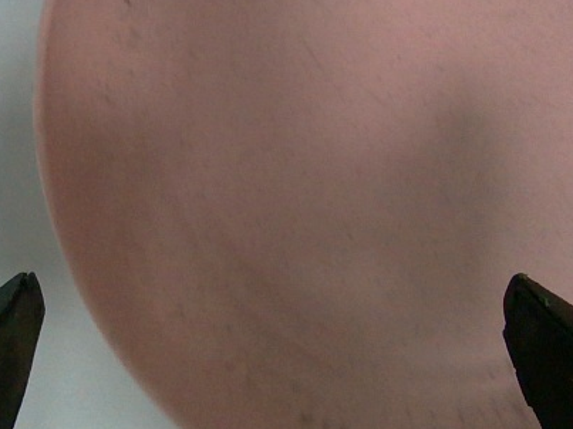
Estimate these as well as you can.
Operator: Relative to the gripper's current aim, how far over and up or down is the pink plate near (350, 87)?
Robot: 30 mm to the right, then 8 mm up
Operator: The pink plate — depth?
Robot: 158 mm
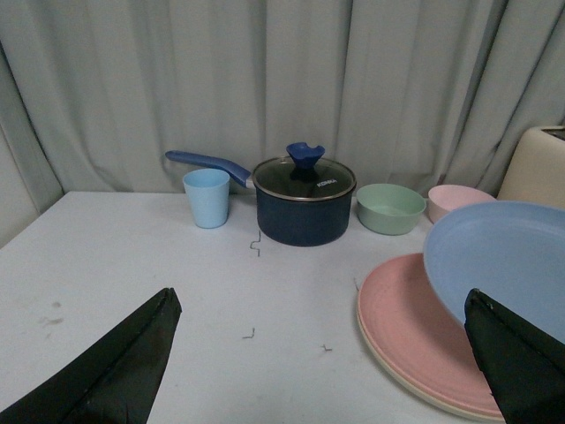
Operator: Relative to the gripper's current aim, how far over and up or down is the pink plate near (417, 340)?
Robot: 142 mm to the right, then 245 mm down
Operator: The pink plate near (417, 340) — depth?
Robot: 391 mm
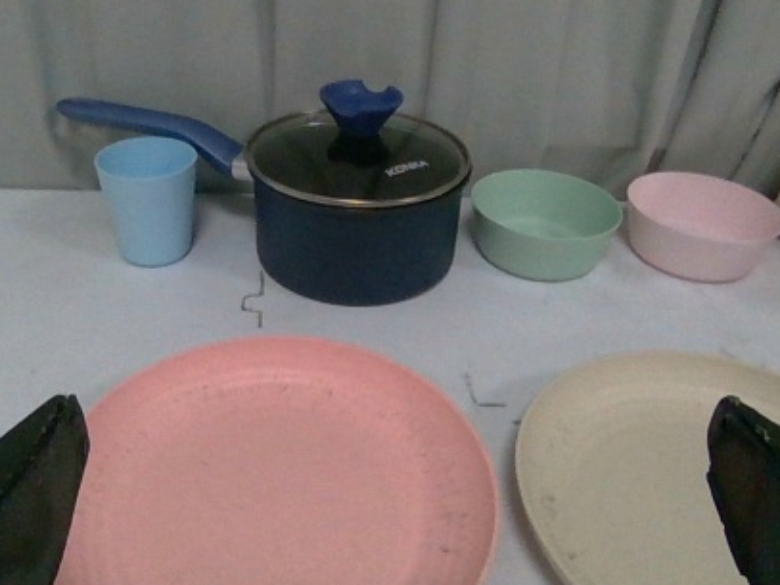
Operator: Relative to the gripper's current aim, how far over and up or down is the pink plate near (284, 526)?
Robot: 23 mm to the left, then 254 mm down
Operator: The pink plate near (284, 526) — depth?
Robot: 393 mm
